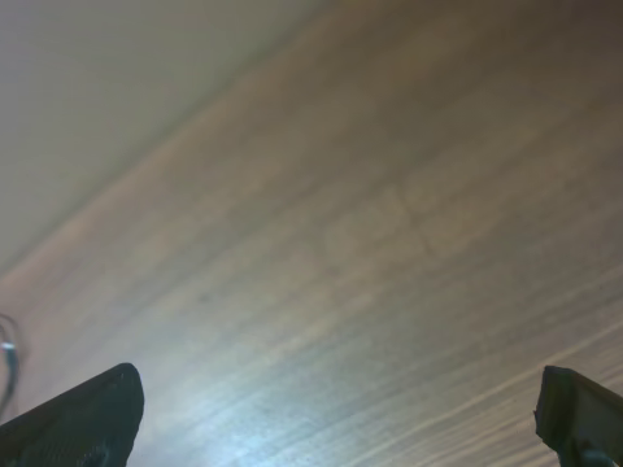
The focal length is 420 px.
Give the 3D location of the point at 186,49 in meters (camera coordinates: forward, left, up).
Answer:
(0.557, 0.161, 0.238)

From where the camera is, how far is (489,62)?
0.431 meters

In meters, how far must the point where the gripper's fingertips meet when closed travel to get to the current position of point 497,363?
0.301

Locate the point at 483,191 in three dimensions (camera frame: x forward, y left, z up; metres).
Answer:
(0.393, -0.166, 0.041)

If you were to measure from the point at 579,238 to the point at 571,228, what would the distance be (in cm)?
1.0

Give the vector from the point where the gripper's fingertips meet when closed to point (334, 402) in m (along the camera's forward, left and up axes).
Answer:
(0.309, -0.015, -0.128)

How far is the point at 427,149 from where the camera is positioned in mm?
435

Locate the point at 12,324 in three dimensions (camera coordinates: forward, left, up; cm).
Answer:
(69.1, 46.3, -14.3)

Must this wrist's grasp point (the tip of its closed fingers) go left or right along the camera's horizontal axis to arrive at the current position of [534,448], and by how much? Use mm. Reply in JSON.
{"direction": "right", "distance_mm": 167}

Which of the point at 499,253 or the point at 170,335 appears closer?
the point at 499,253

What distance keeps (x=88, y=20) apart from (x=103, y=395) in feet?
1.734

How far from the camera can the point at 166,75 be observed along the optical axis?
57.6cm

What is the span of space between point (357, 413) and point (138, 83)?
1.599 ft

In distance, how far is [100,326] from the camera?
0.594 m

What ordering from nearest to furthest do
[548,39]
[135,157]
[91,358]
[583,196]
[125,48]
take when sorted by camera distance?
[583,196] → [548,39] → [125,48] → [91,358] → [135,157]

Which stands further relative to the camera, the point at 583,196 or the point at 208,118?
the point at 208,118

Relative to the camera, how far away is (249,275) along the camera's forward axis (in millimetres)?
497

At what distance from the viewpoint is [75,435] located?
0.076 metres

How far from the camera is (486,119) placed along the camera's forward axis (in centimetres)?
41.3

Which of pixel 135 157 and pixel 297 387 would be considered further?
pixel 135 157

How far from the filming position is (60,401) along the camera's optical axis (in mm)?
76

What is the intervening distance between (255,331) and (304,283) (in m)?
0.078

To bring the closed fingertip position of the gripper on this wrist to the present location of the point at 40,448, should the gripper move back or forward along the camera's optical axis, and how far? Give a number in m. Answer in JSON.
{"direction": "back", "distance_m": 0.027}

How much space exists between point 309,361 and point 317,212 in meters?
0.162

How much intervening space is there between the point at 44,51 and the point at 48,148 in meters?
0.146

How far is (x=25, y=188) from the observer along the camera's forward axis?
636 millimetres

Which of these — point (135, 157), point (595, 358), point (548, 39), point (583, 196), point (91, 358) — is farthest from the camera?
point (135, 157)
